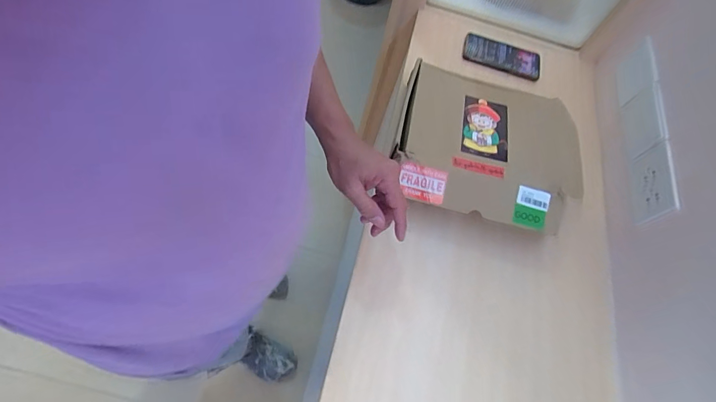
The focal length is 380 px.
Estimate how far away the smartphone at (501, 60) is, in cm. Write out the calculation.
Opposite edges: (463, 45), (540, 69)
Actual span parallel to the image plane ≈ 17.0 cm
Apparent span = sqrt((540 - 463)^2 + (69 - 45)^2) = 81 px
Depth = focal length * actual span / apparent span = 380 * 17.0 / 81 = 79.8 cm
